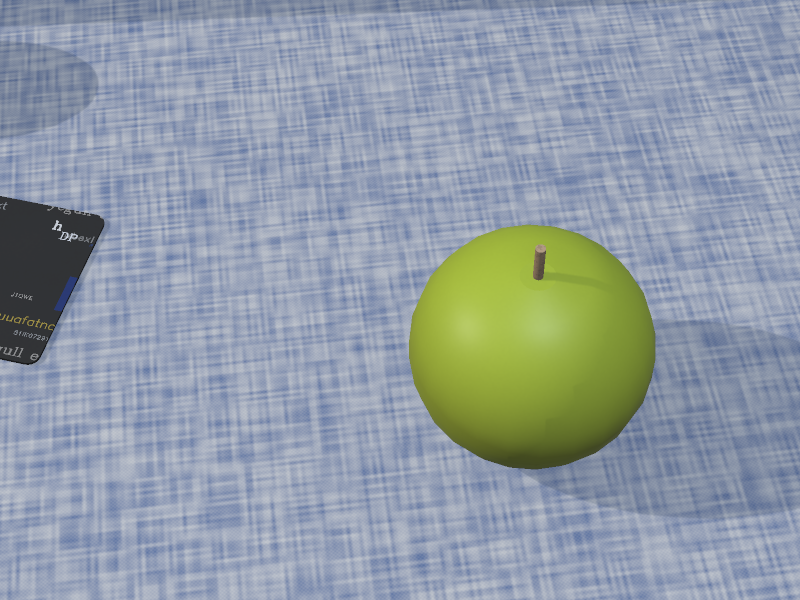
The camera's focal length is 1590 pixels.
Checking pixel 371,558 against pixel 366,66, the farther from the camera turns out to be pixel 366,66.
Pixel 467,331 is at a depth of 37 cm.
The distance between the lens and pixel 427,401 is 39 cm.
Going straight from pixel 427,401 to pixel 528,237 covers 5 cm.
